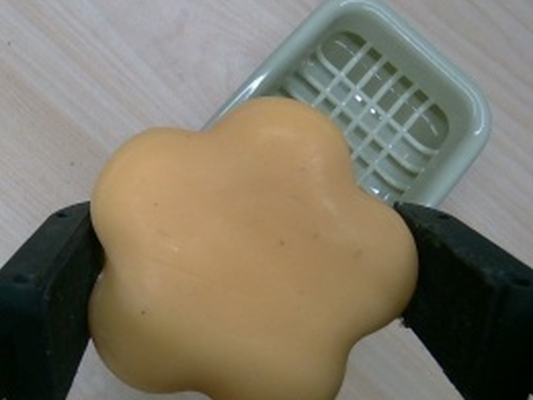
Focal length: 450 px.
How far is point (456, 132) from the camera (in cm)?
18.3
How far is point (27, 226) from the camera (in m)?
0.188
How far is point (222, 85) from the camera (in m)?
0.202
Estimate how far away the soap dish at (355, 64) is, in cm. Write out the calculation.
Actual size ≈ 8.7 cm
Opposite edges: (277, 49), (444, 196)
Size in the image = √((444 - 277)² + (196 - 49)²) = 222 px
Distance = focal length × actual size / size in the image = 450 × 8.7 / 222 = 17.6 cm
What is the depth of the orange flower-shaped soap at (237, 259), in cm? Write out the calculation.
Actual size ≈ 5.8 cm
Opposite edges: (138, 387), (337, 131)
Size in the image = √((337 - 138)² + (387 - 131)²) = 324 px
Distance = focal length × actual size / size in the image = 450 × 5.8 / 324 = 8.1 cm
